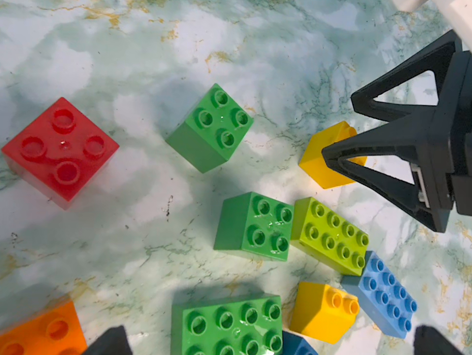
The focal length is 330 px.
Prompt: After a horizontal flip of this photo, the gripper would be on which side of the red square: right or left?
Response: left

Prompt: If someone looked at this image through the back of the sheet, on which side of the red square would they see the green square brick at pixel [208, 136], left or right?
Response: left

